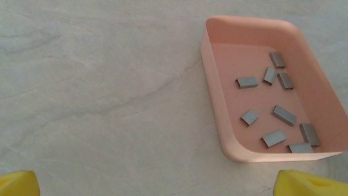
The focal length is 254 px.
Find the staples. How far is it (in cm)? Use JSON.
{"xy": [283, 115], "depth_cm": 29.1}
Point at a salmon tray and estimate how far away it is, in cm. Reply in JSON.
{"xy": [216, 87], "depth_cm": 27.0}
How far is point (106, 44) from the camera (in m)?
0.323
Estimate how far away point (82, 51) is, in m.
0.311
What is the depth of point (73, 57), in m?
0.304
